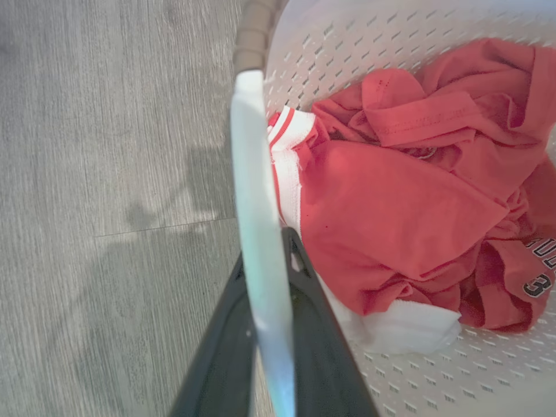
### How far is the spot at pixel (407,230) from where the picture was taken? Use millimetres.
Roughly 186 millimetres.

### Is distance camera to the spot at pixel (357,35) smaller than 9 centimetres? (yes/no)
no

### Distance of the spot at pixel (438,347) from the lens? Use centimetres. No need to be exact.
Roughly 19 centimetres from the viewpoint.

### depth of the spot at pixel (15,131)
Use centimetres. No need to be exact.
22 centimetres or so.

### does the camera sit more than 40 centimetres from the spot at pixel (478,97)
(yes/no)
no

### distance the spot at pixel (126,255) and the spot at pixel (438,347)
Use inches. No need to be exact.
roughly 10 inches

